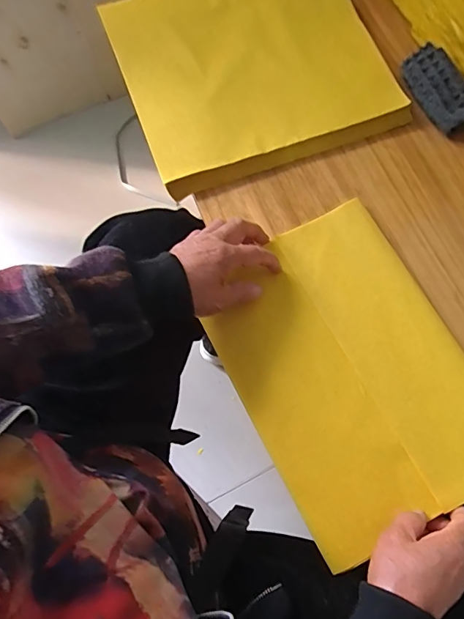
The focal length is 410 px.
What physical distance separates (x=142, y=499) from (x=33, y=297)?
17.1cm

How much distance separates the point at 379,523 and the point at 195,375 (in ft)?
1.836

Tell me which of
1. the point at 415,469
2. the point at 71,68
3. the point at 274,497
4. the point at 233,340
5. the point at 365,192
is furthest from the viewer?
the point at 71,68

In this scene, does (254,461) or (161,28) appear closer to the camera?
(161,28)

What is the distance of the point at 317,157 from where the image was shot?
19.83 inches

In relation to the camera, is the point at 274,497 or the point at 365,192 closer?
the point at 365,192

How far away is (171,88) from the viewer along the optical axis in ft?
1.718

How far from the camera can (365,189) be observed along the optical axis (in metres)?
0.481

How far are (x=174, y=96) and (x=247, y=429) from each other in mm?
569

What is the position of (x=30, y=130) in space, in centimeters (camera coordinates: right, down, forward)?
(-48.2, -42.2, 115.9)

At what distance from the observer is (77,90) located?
110.8 cm

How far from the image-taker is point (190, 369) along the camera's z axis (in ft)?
2.799

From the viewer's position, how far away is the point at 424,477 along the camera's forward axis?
0.346m

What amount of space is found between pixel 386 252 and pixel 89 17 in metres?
0.878

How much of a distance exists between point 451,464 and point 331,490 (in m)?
0.115

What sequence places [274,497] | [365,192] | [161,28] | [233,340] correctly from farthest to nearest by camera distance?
[274,497], [161,28], [365,192], [233,340]

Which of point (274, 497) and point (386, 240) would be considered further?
point (274, 497)

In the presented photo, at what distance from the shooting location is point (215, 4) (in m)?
0.569

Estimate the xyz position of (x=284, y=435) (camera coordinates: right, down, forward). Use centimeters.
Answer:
(5.1, 12.1, 37.6)

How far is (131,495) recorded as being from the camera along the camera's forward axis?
0.308 metres

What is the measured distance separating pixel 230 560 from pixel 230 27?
597 millimetres

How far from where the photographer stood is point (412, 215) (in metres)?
0.468

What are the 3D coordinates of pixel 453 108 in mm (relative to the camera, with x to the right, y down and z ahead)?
(259, -229, 492)
